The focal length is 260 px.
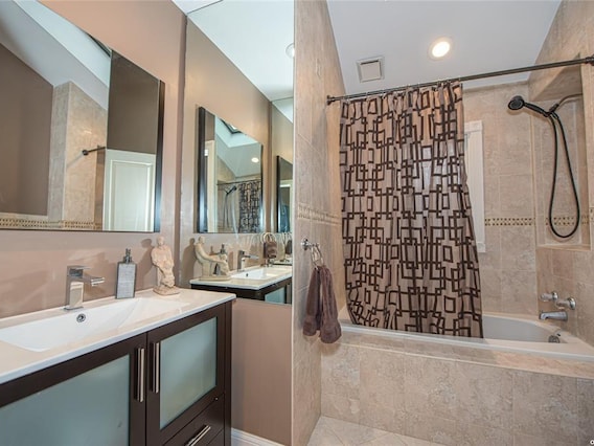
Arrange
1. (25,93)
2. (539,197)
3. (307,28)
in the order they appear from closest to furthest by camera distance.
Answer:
(25,93) < (307,28) < (539,197)

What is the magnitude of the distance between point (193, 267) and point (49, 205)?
0.71 meters

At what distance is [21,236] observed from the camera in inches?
34.0

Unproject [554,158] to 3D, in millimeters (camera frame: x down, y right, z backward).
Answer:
(-493, 1973, -2055)

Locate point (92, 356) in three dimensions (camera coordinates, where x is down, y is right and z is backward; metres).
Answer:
(0.34, -0.52, -0.66)

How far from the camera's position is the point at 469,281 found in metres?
1.65

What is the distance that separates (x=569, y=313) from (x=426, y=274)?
940 mm

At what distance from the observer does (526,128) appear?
2.27 m

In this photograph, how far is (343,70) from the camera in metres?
2.31

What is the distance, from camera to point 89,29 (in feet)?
3.58

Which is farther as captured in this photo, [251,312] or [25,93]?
[251,312]

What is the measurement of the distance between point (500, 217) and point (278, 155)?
2.09 m

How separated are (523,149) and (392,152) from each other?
136 cm

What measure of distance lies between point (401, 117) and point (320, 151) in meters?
0.59

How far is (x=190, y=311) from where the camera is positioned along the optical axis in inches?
37.6

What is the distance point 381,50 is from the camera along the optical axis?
2086 millimetres

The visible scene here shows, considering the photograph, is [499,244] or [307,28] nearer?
[307,28]

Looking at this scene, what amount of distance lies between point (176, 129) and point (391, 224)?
1462 mm

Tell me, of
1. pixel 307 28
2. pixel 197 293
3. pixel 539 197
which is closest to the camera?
pixel 197 293

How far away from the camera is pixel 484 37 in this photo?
196 centimetres

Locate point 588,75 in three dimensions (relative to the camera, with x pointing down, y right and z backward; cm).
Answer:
(-82, 163, -150)

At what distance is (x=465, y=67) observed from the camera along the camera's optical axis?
7.16 feet
